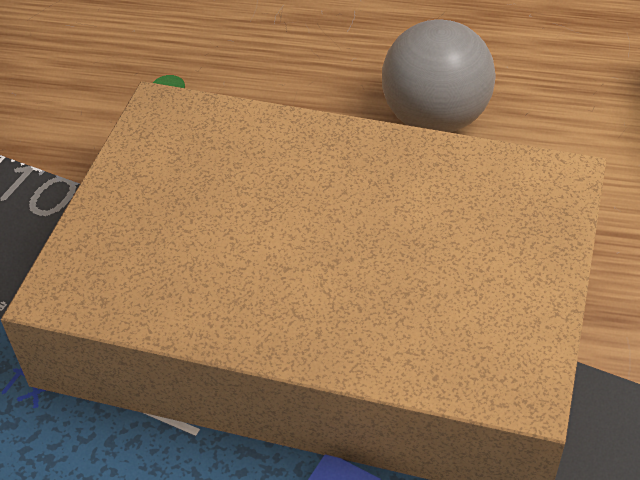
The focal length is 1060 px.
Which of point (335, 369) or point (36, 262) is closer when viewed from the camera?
point (335, 369)

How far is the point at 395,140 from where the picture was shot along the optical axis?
473 mm

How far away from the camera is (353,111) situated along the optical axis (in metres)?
0.559

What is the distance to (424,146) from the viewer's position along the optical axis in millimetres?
470

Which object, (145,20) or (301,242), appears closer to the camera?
(301,242)

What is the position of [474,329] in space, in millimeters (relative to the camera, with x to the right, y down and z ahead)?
(59, 34, 403)

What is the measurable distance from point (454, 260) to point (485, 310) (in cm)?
2.7

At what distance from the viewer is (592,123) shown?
547 millimetres

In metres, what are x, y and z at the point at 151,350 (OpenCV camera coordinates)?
(-0.064, 0.042, 0.401)

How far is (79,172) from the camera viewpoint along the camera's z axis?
1.754ft

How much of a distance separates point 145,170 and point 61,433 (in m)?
0.118

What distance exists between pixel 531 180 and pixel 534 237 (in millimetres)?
33

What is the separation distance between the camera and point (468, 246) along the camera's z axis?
431 mm

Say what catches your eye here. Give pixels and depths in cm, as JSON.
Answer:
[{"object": "ball", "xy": [438, 76], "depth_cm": 50.3}]

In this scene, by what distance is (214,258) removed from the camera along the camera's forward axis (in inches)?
16.95

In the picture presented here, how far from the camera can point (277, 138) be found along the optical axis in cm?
47.6

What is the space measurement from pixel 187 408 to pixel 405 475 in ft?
0.298

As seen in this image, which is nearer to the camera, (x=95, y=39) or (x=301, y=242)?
(x=301, y=242)
